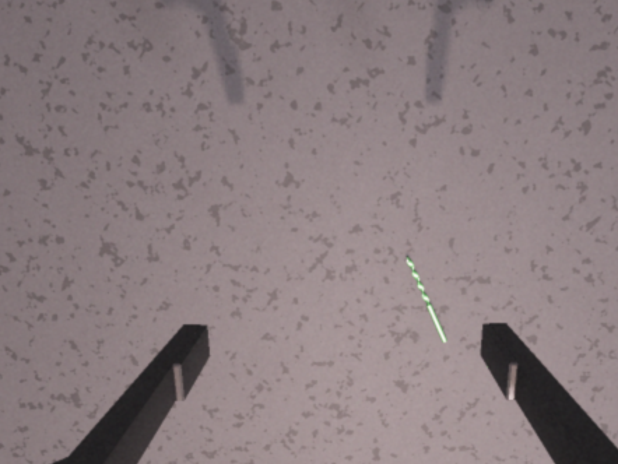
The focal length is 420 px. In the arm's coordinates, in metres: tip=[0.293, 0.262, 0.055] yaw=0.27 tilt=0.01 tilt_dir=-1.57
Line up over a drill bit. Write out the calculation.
Drill bit: pixel (428, 305)
Spot straight below the gripper: (344, 236)
Offset right in the picture ≈ 0.051 m
Offset up in the picture ≈ -0.042 m
Picture right, in the arm's axes = (cos(yaw), sin(yaw)) = (cos(0.27), sin(0.27)) = (0.964, 0.267)
Picture up, in the arm's axes = (-sin(yaw), cos(yaw)) = (-0.267, 0.964)
Move = offset right × picture right + offset up × picture up = 0.051 × (0.964, 0.267) + (-0.042) × (-0.267, 0.964) = (0.060, -0.027) m
Target = tip + move = (0.293, 0.262) + (0.060, -0.027) = (0.353, 0.235) m
Distance to move = √(0.060² + (-0.027)²) = 0.066 m
Already lined up (within 0.02 m)? 0.066 ≥ 0.02, so no
